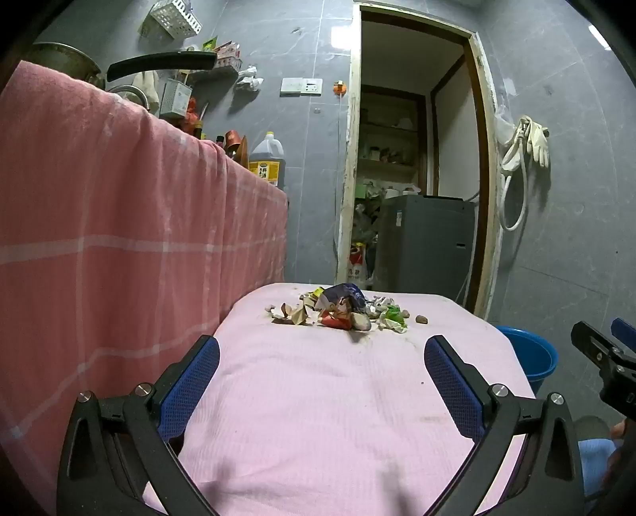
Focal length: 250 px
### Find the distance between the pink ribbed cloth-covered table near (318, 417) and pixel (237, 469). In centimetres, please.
About 8.2 centimetres.

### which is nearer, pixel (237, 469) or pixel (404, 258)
Pixel (237, 469).

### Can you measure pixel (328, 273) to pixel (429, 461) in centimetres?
About 84.7 centimetres.

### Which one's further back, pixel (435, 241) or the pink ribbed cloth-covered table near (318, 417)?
Pixel (435, 241).

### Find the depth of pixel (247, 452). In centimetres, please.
About 13.2 centimetres.

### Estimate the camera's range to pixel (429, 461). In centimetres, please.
About 12.1 centimetres.

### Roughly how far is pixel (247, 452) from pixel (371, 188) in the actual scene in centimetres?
About 214.4 centimetres.

